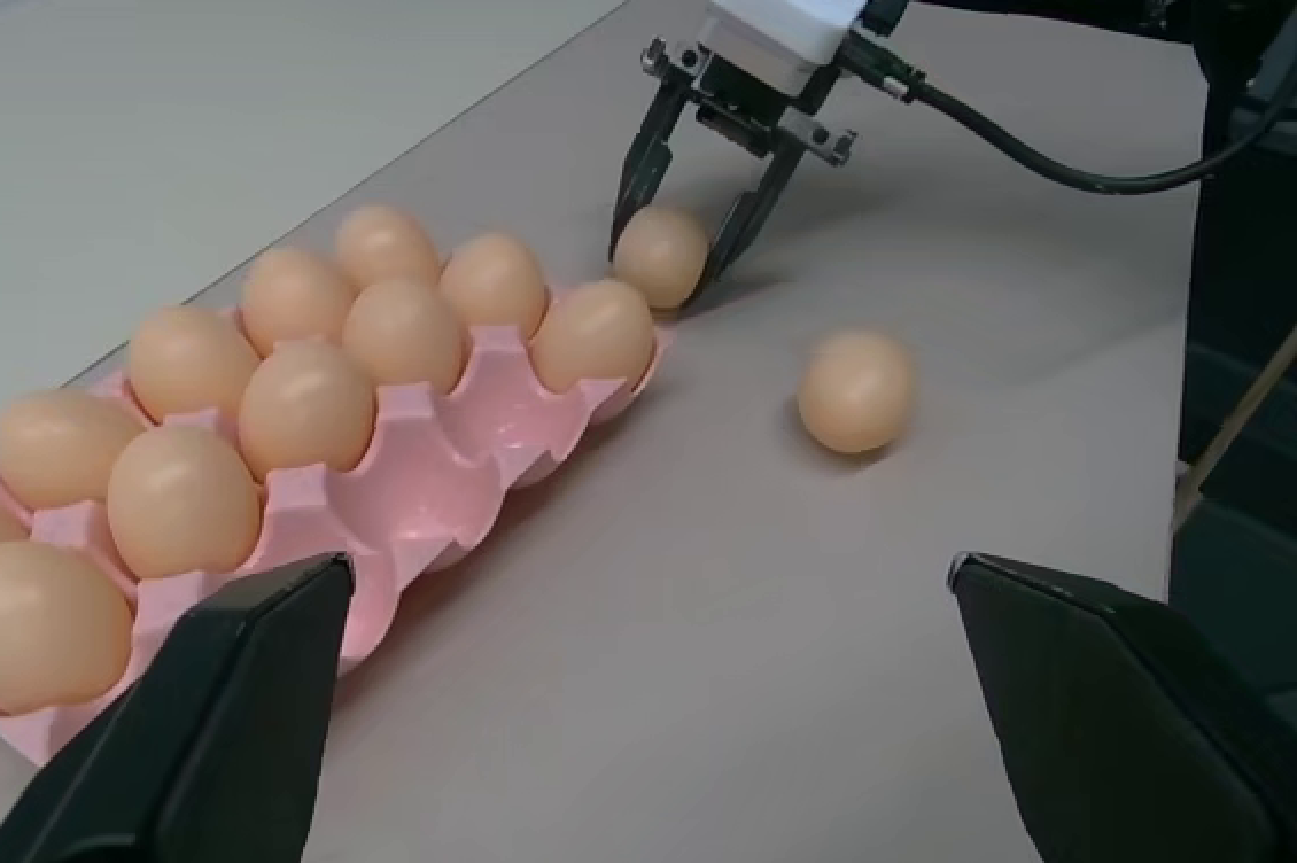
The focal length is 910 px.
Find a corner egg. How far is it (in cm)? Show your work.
Position in the image: (40, 627)
Opposite edges: (24, 542), (52, 705)
Apparent span = √((52 - 24)² + (705 - 542)²) = 165 px
Real span ≈ 4.0 cm
Distance from the camera = focal length × real span / apparent span = 910 × 4.0 / 165 = 22.1 cm
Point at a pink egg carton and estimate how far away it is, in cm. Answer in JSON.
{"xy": [421, 501], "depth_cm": 25.9}
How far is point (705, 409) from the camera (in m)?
0.32
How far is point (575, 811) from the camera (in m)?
0.21
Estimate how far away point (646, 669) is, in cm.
24.3
